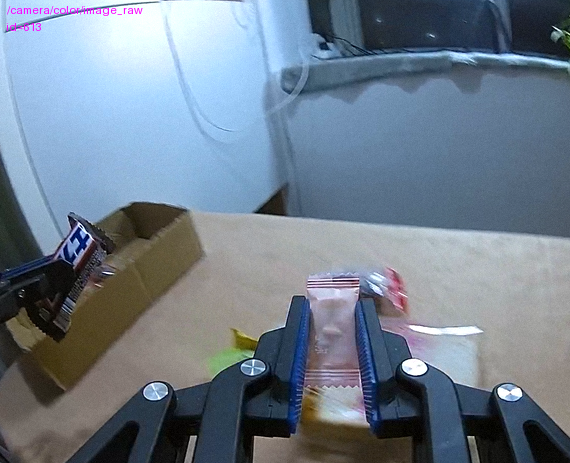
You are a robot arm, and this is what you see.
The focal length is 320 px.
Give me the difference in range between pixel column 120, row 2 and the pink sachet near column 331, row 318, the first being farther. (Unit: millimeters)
256 millimeters
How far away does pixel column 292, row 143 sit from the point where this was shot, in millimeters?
837 millimeters
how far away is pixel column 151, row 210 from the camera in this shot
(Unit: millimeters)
425 millimeters
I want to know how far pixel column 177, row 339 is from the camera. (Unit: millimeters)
276 millimeters
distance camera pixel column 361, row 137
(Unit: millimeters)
737 millimeters
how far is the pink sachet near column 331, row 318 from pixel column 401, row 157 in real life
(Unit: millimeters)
678 millimeters
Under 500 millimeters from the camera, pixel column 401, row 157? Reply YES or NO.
NO
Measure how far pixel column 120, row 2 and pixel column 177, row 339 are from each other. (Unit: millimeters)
522 millimeters
